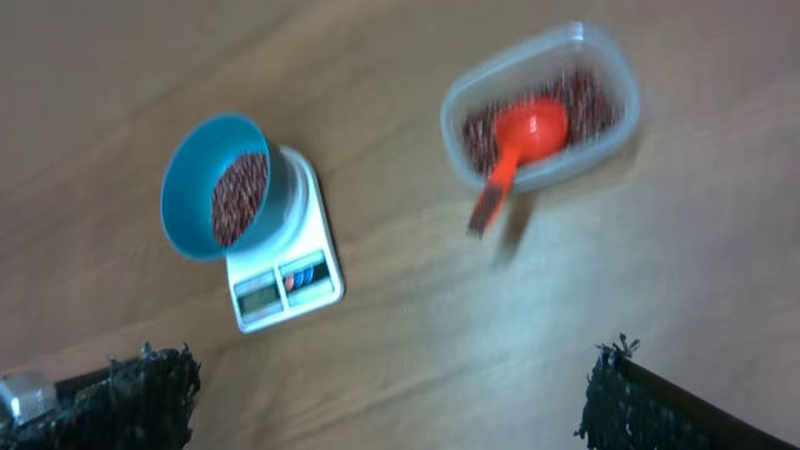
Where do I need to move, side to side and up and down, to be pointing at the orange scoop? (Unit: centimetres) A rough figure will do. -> right by 12, up by 0
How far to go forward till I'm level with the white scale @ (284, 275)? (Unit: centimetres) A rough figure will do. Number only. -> 35
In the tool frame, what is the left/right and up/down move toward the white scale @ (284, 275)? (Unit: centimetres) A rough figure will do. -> left by 14, down by 19
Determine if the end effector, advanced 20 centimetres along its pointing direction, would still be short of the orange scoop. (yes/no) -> yes
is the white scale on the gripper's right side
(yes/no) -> no
